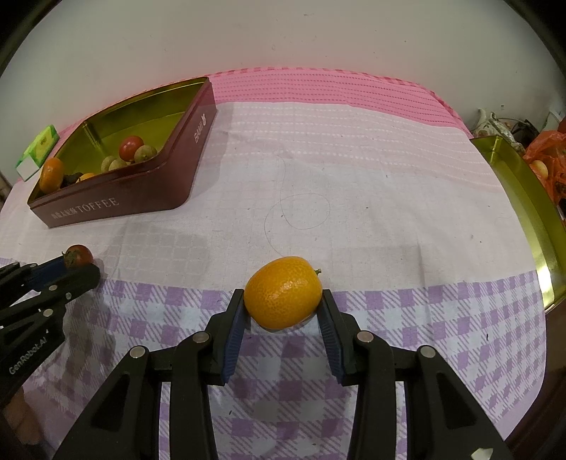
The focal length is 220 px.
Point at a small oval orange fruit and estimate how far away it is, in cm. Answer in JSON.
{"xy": [283, 291], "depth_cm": 9.8}
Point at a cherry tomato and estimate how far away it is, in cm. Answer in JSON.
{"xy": [130, 144], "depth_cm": 17.6}
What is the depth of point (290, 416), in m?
0.092
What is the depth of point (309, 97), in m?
0.255
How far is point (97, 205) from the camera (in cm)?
14.1
